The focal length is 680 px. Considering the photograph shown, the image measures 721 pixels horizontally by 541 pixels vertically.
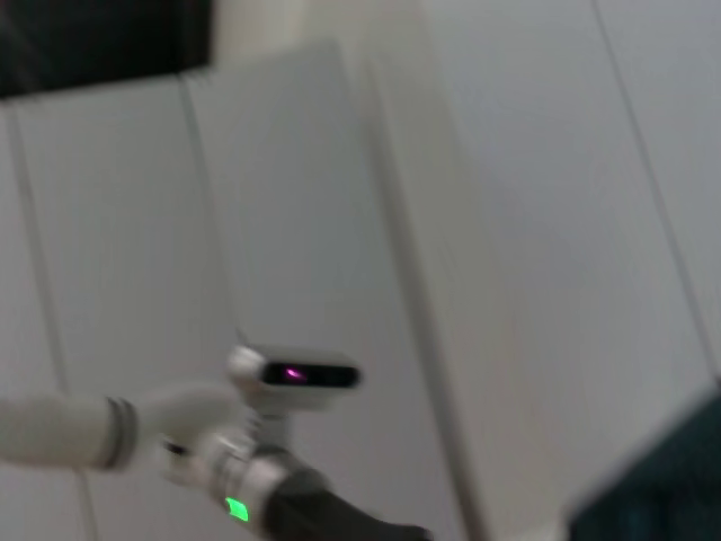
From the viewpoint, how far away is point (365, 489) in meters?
1.418

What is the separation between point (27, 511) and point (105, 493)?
0.152 meters

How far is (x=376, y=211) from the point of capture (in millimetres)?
1469

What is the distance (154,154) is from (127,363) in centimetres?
45.1

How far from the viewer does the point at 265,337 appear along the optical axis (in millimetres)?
1454

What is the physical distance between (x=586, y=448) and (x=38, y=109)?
4.262 feet

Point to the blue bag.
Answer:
[665,486]

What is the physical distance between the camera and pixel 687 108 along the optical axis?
0.642 metres

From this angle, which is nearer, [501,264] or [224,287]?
[501,264]

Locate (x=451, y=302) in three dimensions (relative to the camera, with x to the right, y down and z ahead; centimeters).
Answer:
(15.5, 5.6, 127.2)

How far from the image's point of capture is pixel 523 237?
3.204 ft

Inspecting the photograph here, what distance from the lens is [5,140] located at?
1.487 metres

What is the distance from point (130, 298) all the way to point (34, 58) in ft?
10.098

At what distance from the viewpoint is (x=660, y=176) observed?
696 millimetres

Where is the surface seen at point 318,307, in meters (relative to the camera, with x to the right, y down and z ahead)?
(-0.107, 0.074, 1.456)

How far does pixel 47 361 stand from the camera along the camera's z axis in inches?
56.08

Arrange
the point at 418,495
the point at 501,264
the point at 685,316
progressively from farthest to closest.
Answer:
the point at 418,495
the point at 501,264
the point at 685,316

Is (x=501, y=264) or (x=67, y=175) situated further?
(x=67, y=175)
